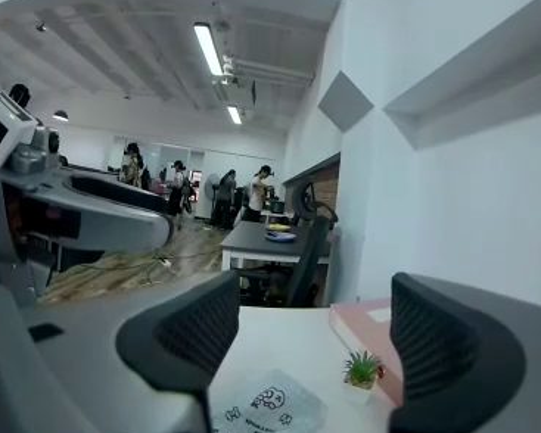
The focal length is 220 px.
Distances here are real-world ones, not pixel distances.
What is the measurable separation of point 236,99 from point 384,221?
4.052 m

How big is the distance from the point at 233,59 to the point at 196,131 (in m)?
2.350

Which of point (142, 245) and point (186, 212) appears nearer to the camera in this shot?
point (142, 245)

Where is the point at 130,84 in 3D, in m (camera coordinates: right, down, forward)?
(-3.414, -2.833, 4.303)

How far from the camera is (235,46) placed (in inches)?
104.99

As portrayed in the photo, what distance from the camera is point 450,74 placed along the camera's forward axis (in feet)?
1.278

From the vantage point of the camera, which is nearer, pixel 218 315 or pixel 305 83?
pixel 218 315

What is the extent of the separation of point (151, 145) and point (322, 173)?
14.076 ft

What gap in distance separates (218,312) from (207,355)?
1.7 centimetres

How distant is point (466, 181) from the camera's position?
0.477 m

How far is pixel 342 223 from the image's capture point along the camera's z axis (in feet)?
3.317

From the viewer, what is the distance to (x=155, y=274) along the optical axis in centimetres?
263.1

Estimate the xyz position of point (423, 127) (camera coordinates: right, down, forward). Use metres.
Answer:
(0.577, -0.321, 0.660)

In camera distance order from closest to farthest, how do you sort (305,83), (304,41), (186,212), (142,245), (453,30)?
(142,245), (453,30), (304,41), (305,83), (186,212)

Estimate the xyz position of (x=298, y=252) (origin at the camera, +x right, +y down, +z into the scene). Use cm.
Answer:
(18.0, 24.1, 147.9)

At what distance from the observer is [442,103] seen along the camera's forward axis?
1.784ft

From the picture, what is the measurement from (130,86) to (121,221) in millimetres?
6028

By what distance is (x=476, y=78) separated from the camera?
0.365 metres

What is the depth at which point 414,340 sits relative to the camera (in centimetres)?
7.1

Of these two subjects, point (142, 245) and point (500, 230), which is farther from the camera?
point (500, 230)

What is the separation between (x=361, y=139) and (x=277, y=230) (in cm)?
142.2

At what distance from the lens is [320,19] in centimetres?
93.4

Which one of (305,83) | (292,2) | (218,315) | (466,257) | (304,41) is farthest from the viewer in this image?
(305,83)
